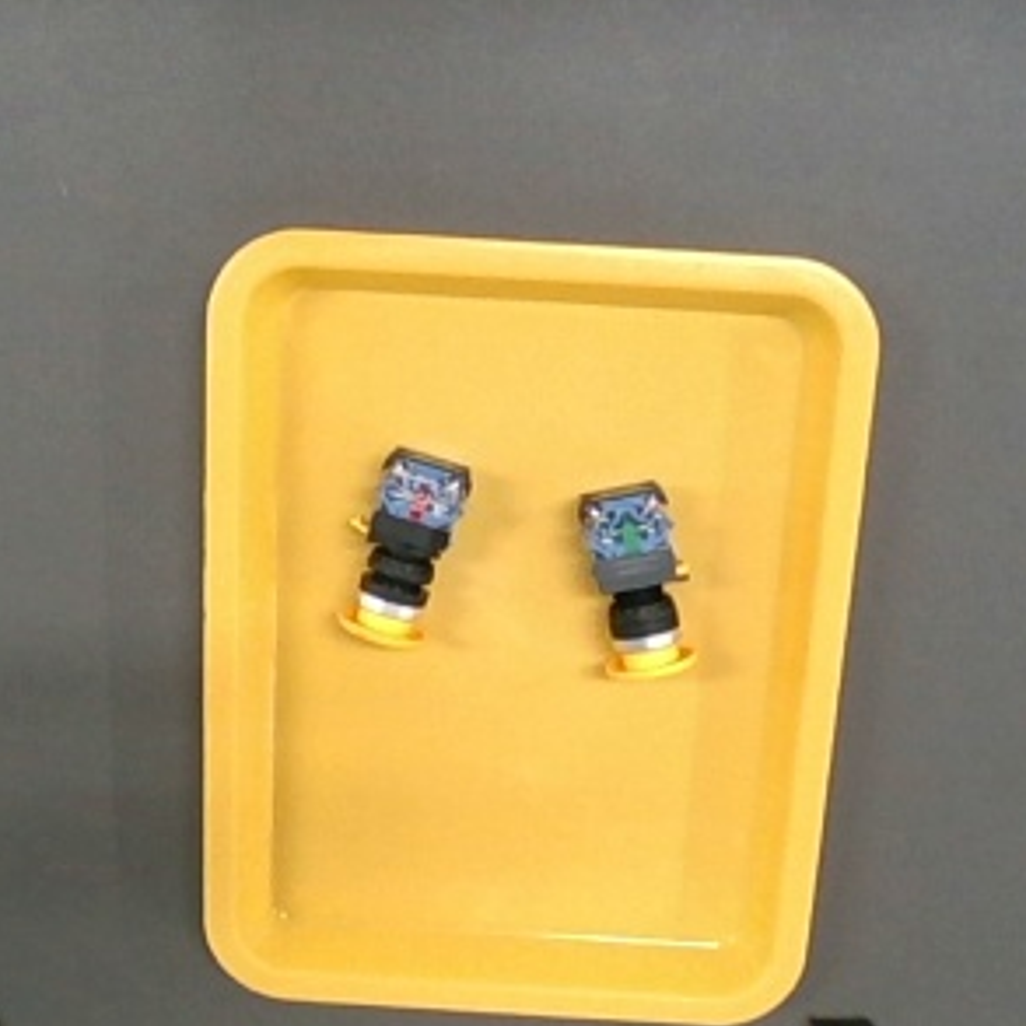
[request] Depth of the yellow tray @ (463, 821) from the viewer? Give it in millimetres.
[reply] 610 mm
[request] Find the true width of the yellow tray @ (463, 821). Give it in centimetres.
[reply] 26.4 cm
